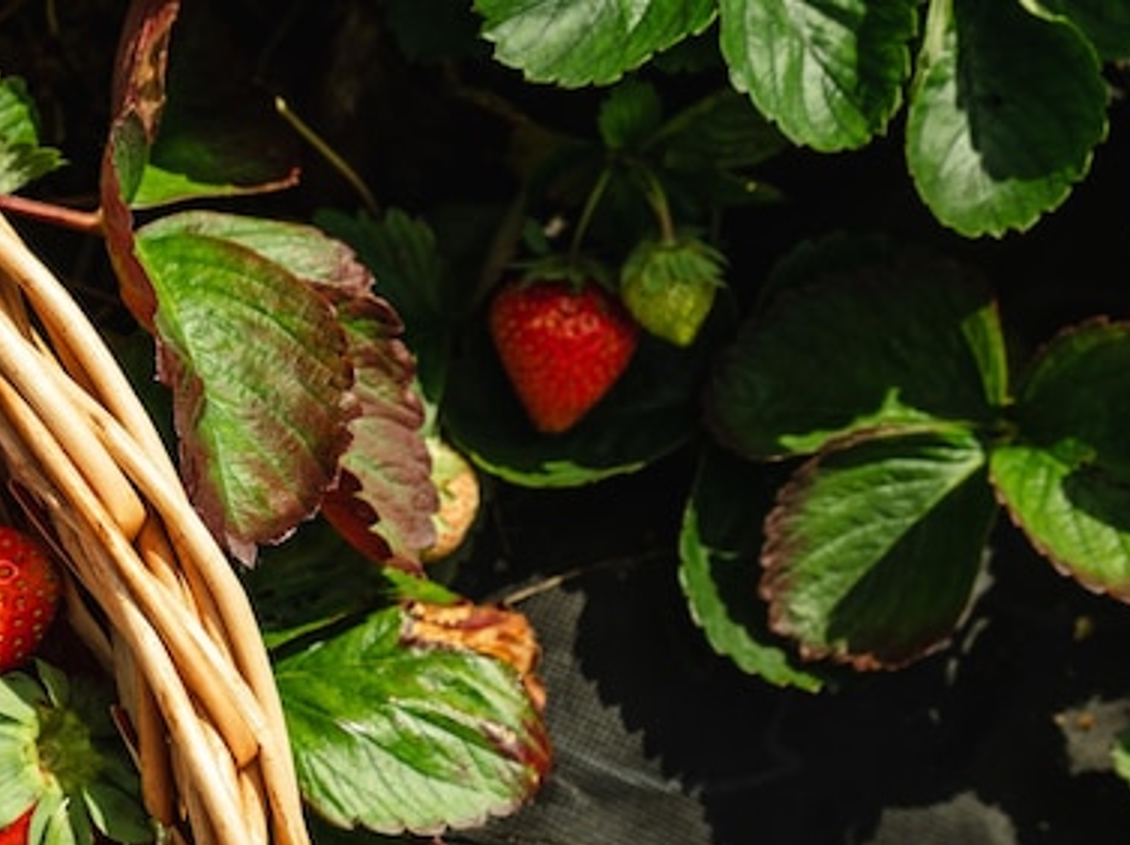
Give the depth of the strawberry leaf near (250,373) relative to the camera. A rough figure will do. The camera is 52 centimetres from the strawberry leaf near (250,373).
